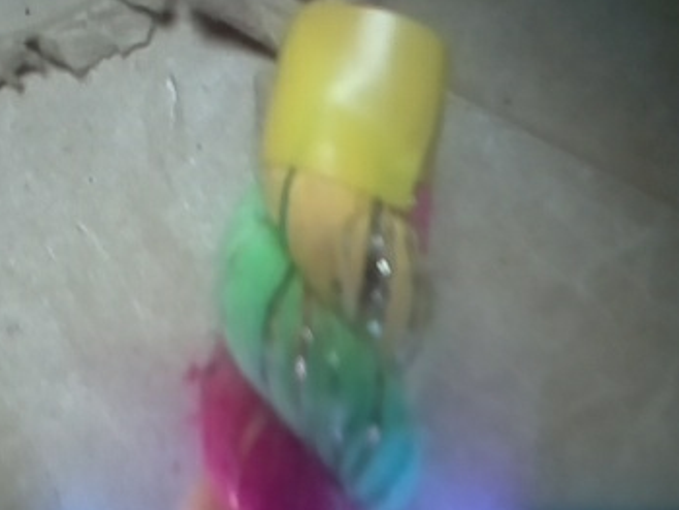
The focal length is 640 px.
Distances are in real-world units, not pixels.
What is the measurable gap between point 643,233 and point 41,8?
6.9cm

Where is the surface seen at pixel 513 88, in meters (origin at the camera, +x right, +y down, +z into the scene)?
(0.019, -0.018, 0.073)

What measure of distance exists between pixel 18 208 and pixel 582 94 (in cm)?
6.2

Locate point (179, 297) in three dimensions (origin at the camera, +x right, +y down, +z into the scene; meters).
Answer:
(-0.017, 0.004, 0.067)

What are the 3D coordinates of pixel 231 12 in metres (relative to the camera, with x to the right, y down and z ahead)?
(-0.011, -0.026, 0.071)

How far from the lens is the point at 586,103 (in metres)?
0.074

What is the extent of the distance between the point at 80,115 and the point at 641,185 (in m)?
0.061

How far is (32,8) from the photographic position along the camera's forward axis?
6.8cm

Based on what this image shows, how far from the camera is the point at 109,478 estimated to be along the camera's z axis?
0.208ft

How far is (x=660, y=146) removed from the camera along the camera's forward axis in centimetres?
7.5

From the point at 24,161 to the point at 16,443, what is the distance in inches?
1.18

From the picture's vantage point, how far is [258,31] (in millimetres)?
71

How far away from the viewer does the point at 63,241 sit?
2.61 inches

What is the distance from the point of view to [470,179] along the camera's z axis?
7.1 cm

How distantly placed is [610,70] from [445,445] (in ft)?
0.147

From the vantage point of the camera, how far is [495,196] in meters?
0.071

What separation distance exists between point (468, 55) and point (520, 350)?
32 mm

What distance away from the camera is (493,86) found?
73 mm
